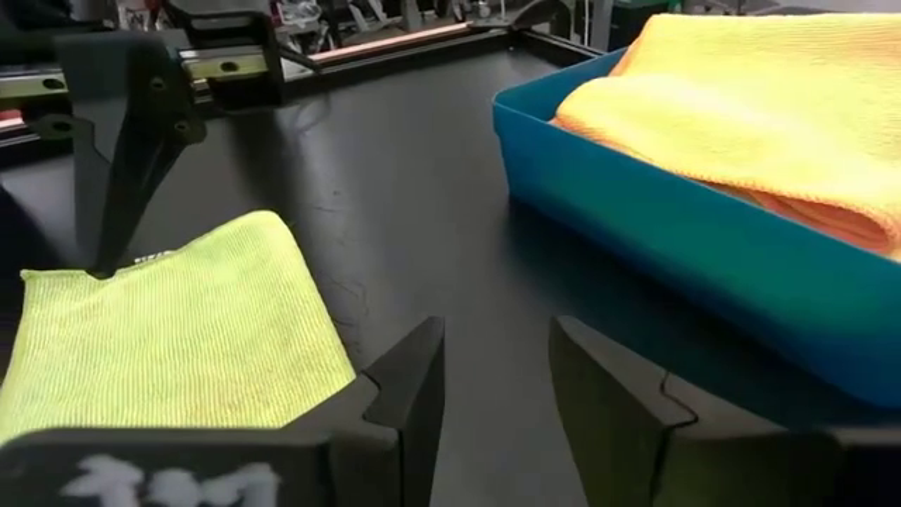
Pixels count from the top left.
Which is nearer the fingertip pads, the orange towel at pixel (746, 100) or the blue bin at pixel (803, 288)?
the blue bin
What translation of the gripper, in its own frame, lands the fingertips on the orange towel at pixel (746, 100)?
right by 15.2 cm, then up by 4.9 cm, then forward by 17.1 cm
